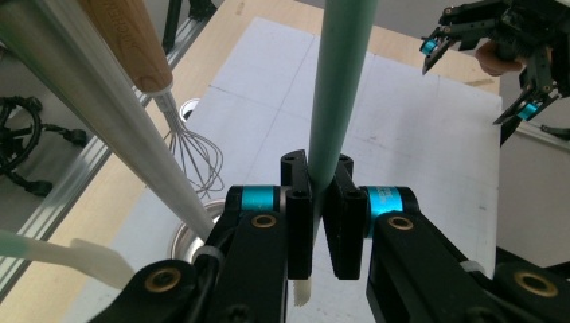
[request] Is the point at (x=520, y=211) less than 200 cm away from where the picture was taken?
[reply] yes
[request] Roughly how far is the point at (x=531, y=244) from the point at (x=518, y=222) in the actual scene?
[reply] ~8.3 cm
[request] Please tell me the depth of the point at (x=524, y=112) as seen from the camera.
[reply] ~28.6 cm
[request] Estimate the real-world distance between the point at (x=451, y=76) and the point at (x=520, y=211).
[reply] ~88.5 cm
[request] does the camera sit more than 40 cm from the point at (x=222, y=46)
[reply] yes
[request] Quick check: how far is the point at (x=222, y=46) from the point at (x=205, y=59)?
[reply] ~4.7 cm
